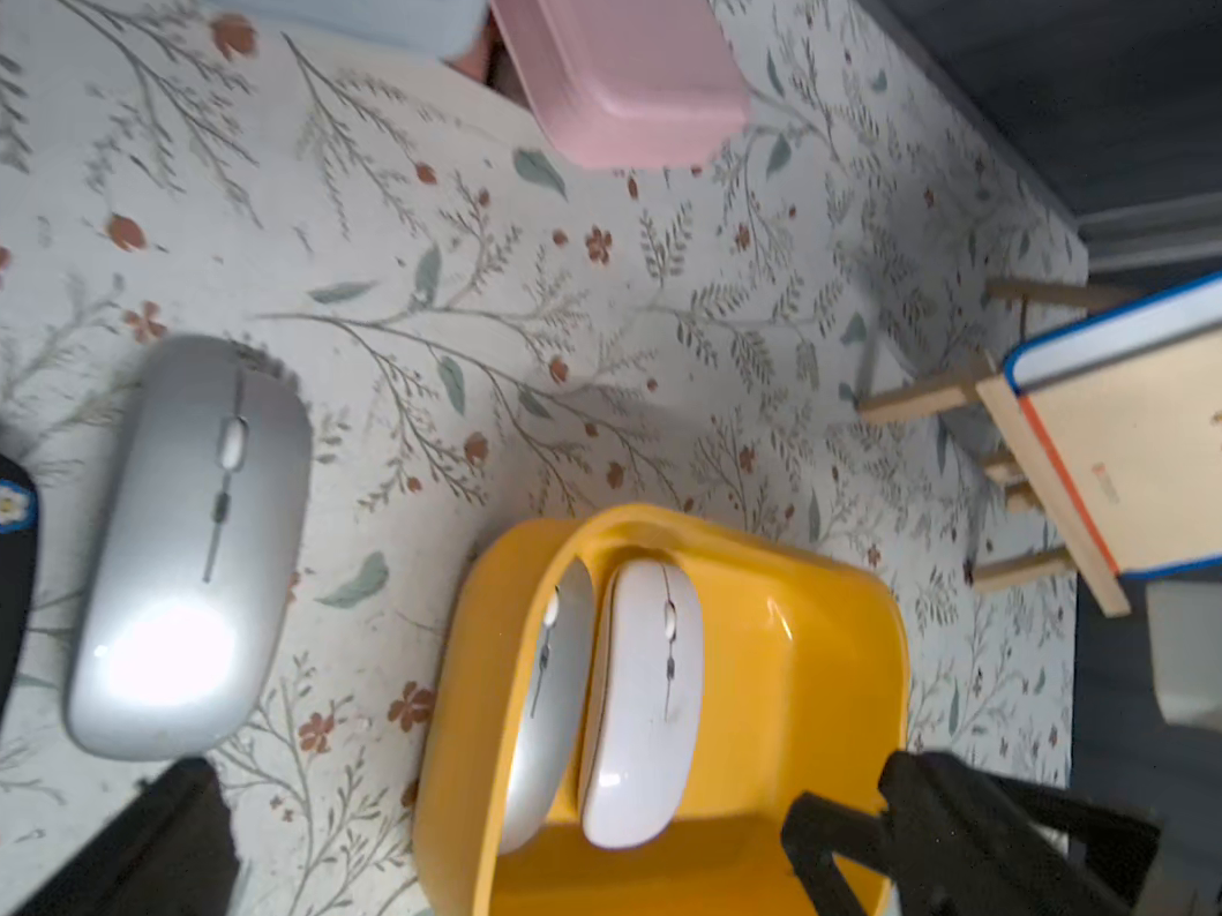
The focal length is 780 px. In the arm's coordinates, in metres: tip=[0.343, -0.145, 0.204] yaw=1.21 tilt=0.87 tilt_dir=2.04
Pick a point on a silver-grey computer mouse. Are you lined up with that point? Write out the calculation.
Silver-grey computer mouse: pixel (181, 616)
Going straight down, the gripper lands at: (192, 605)
Error right in the image ≈ -0.003 m
Error up in the image ≈ -0.003 m
Image right, in the arm's axes = (cos(yaw), sin(yaw)) = (cos(1.21), sin(1.21)) = (0.353, 0.936)
Image up, in the arm's axes = (-sin(yaw), cos(yaw)) = (-0.936, 0.353)
Move = error right × image right + error up × image up = -0.003 × (0.353, 0.936) + (-0.003) × (-0.936, 0.353) = (0.002, -0.004) m
New position = tip + move = (0.343, -0.145) + (0.002, -0.004) = (0.345, -0.149) m
Distance to move = √(0.002² + (-0.004)²) = 0.004 m
Lined up (within 0.02 m)? 0.004 < 0.02, so yes
